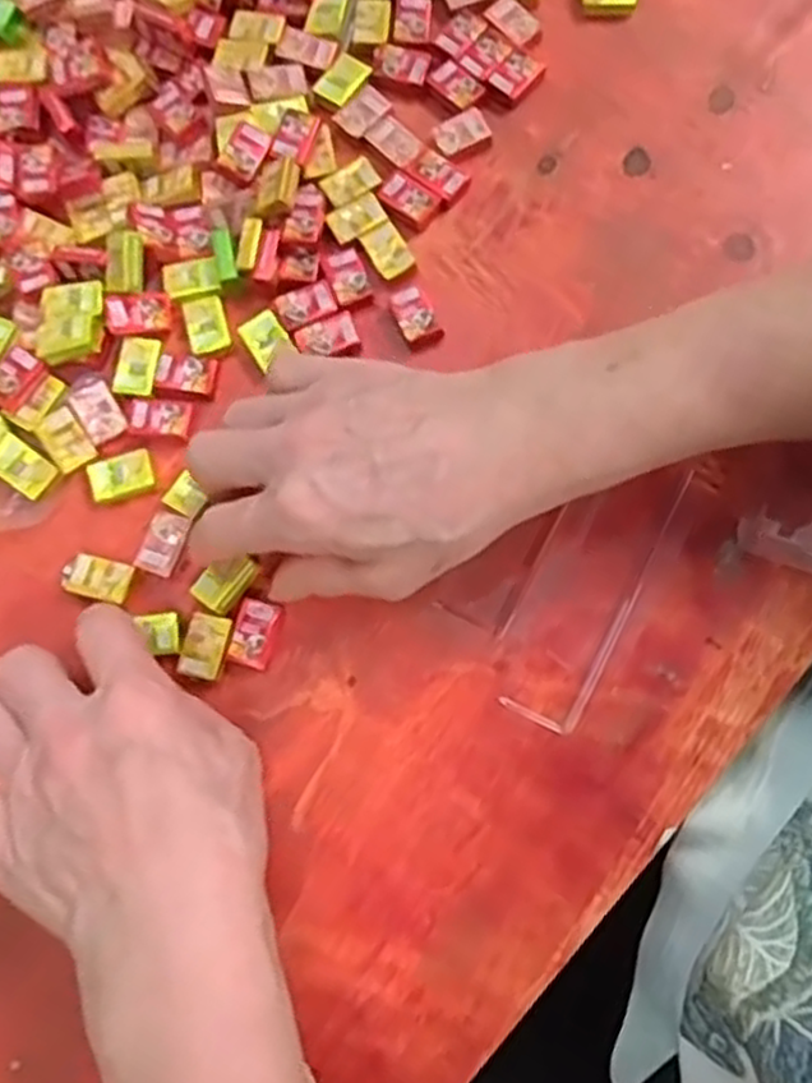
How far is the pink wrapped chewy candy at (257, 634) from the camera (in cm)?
35.9
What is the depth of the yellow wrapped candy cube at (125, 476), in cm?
37.3
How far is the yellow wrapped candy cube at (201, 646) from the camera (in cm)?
35.6
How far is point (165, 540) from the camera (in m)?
0.36
